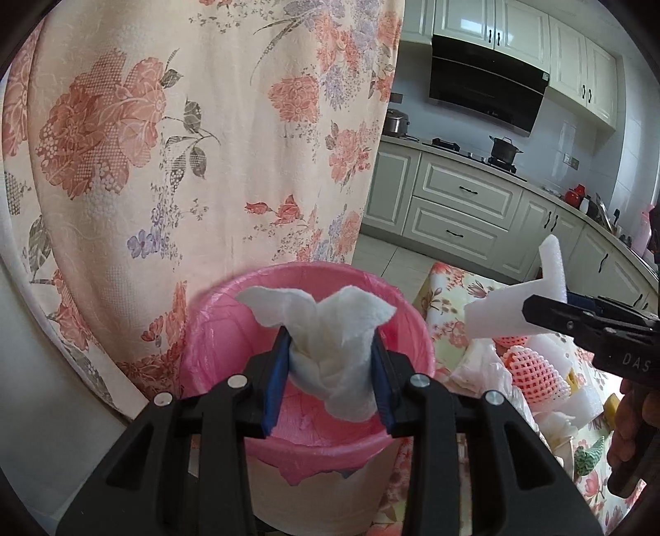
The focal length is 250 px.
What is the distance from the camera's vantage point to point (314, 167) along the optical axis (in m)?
0.35

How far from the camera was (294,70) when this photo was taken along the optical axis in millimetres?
229

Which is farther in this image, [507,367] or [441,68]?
[441,68]

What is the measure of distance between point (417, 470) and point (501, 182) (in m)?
1.77

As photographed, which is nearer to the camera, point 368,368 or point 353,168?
point 368,368

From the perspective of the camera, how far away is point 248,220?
0.30 meters

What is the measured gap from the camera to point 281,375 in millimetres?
93

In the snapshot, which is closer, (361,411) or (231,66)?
(361,411)

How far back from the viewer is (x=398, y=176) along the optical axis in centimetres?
161.4

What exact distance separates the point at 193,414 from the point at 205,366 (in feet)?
0.57

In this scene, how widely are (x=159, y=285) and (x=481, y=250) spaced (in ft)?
6.10

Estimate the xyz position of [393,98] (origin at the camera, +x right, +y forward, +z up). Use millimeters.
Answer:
(556, 1768, 1482)

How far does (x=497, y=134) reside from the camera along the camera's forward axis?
1.50 metres

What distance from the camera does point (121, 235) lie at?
0.12 m

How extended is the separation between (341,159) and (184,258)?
1.154ft

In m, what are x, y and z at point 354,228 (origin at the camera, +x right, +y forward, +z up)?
(0.068, 0.651, 0.112)

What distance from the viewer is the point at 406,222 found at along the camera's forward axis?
5.732 ft

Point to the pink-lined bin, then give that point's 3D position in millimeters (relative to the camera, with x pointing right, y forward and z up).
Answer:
(302, 422), at (-31, 267, -182)

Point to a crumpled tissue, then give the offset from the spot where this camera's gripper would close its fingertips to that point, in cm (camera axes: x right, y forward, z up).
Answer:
(326,330), offset (-0.1, -2.1, 0.9)
